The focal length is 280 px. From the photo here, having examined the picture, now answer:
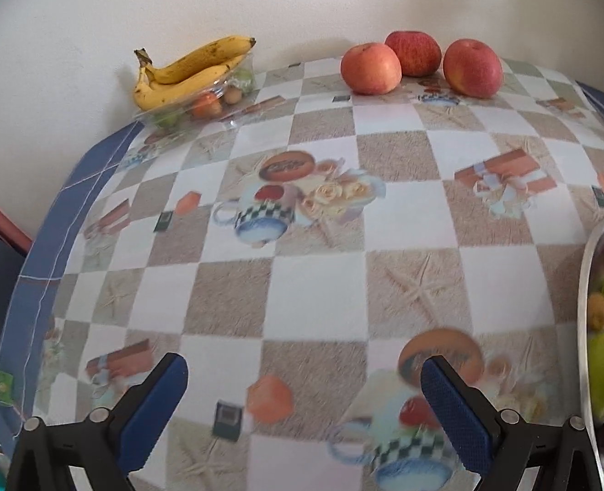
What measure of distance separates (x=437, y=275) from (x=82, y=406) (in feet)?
1.050

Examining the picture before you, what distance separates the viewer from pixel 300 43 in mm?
374

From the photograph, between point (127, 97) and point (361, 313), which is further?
point (127, 97)

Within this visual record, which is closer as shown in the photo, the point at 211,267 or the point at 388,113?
the point at 211,267

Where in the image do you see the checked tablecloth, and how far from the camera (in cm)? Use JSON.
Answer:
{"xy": [320, 280], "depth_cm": 18.3}

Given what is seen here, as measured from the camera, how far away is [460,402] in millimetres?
68

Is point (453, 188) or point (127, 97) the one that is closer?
point (453, 188)

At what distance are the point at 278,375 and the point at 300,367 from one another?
0.048 ft

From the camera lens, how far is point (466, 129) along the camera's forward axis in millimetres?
219

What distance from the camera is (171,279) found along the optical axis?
21.7cm

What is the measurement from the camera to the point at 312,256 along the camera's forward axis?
0.194 m

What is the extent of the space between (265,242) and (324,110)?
0.573 ft

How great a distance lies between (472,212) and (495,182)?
4.2 centimetres

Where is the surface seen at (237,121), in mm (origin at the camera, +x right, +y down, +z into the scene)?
(-81, -159, 326)

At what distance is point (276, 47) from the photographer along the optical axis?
0.381 meters

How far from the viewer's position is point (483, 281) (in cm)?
15.3

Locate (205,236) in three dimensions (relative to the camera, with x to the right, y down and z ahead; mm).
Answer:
(-83, -9, 232)

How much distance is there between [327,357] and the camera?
0.154m
